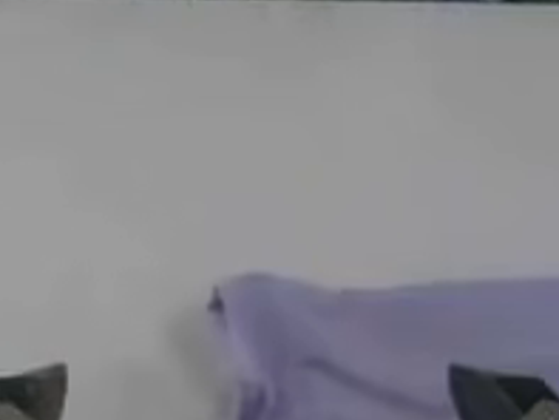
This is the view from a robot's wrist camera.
The camera sees the surface at (46, 234) at a depth of 31.6 cm.
The camera is separated from the surface at (117, 353) by 28.0 cm.
From where the picture was taken, the surface at (177, 234) is about 32.8 cm away.
The distance from the camera to the surface at (324, 265) is 33.0 cm.
A straight line from the surface at (313, 299) to the surface at (177, 234) would be 5.4 cm long.
